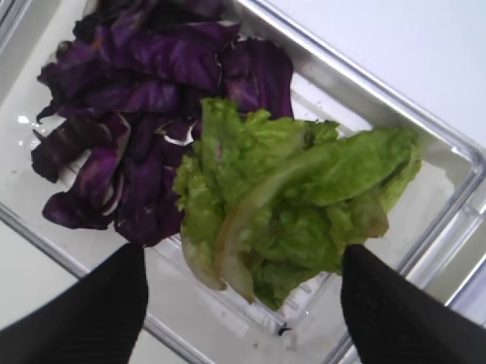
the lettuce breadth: 10.0cm
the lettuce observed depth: 16.6cm
